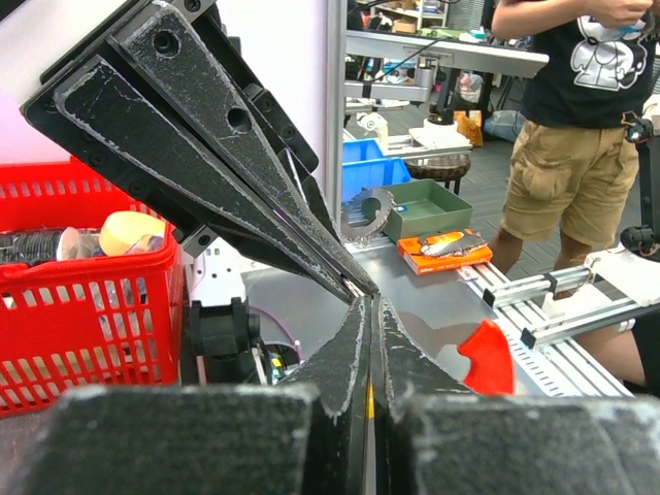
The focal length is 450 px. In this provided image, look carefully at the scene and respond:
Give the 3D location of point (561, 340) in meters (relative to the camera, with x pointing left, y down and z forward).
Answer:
(-0.394, 0.159, 0.718)

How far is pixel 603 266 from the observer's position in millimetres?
828

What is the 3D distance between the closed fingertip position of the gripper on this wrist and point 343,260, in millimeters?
26

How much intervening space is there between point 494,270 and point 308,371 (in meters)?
0.88

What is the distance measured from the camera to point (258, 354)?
0.69 meters

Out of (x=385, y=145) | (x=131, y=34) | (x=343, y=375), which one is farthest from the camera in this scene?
(x=385, y=145)

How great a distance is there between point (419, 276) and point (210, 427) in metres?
0.86

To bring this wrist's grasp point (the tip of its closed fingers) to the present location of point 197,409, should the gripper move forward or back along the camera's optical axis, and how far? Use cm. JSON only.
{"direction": "back", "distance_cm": 11.5}

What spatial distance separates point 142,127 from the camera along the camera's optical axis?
0.513 feet

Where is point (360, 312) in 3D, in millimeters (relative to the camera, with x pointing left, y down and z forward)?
(-9, 18, 122)

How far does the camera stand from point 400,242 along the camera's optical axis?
92.8cm

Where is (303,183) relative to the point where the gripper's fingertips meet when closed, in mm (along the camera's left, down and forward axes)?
(26, -50, 70)

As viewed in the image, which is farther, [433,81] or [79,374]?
[433,81]

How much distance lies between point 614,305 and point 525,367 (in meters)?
0.25

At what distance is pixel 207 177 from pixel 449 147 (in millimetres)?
1340

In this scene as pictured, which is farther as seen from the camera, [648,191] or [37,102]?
[648,191]

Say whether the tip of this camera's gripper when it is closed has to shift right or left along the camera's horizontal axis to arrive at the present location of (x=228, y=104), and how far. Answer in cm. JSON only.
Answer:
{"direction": "left", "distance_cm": 5.0}

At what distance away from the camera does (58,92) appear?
14.7 cm

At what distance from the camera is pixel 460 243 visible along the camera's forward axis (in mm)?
920

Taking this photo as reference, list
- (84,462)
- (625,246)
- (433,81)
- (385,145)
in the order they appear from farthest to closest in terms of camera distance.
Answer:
(385,145) > (433,81) > (625,246) > (84,462)

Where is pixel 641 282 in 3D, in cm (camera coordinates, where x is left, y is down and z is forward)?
(-58.7, 6.5, 77.5)

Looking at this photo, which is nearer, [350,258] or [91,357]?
[350,258]

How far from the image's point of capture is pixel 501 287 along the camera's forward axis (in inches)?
31.79

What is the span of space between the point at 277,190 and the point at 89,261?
39.7cm

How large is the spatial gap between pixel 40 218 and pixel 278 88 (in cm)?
43.4

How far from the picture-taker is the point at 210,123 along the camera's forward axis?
0.16 meters

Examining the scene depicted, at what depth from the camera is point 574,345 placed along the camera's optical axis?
709 millimetres
